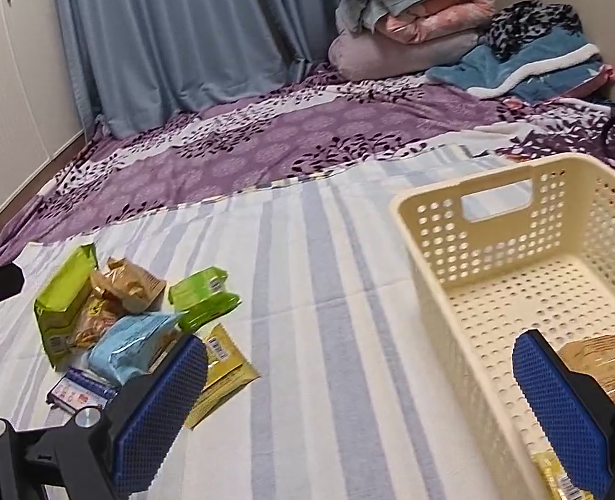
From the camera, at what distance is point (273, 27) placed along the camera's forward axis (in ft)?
4.50

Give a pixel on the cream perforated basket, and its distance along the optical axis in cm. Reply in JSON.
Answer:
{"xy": [492, 314], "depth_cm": 29.0}

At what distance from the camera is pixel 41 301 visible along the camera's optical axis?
350 millimetres

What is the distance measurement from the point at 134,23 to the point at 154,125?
1.507 ft

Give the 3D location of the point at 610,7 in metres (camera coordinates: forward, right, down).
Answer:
(0.683, 0.867, -0.712)

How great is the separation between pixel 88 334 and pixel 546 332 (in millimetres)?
440

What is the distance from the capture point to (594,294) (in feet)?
0.87

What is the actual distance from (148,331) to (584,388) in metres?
0.34

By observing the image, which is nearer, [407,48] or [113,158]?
[407,48]

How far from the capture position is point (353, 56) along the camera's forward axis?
127.9 cm

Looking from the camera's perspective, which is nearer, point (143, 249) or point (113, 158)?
point (143, 249)

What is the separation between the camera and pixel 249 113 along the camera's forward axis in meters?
1.31

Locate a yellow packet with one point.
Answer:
[564,485]

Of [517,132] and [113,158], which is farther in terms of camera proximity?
[113,158]

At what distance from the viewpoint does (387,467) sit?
0.22 meters

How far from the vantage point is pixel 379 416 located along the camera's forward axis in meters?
0.25

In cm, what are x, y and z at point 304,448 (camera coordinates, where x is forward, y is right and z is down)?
(24.4, -0.6, 13.9)

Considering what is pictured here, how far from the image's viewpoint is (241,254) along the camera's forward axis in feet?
1.57

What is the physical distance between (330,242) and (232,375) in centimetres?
20.7
